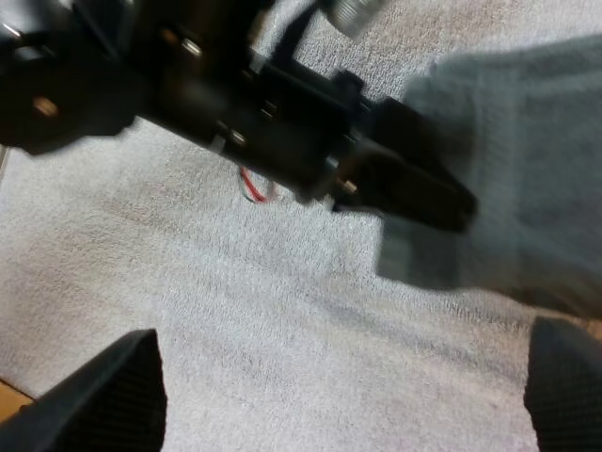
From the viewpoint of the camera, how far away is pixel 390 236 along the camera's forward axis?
402 millimetres

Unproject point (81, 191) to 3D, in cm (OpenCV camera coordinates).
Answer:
(-21.4, -4.1, 54.5)

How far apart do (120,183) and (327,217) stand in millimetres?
212

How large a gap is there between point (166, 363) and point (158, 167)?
0.171m

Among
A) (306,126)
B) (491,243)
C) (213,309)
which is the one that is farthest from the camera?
(213,309)

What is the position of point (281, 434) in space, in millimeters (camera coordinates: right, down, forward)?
(-19, 143, 412)

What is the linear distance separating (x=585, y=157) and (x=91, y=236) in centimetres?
41.1

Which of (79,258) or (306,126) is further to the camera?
(79,258)

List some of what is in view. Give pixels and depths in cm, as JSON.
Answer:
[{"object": "towel", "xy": [527, 188], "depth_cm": 36.3}]

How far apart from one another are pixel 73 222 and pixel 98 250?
0.044 metres

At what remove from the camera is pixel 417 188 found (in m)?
0.294

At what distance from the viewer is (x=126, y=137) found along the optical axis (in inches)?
20.85

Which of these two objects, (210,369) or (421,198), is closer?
(421,198)

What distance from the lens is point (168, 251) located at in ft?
1.598

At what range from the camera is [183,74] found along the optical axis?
10.18 inches

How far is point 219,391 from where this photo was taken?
440 mm

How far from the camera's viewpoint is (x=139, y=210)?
1.675 feet

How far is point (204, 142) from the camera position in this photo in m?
0.287
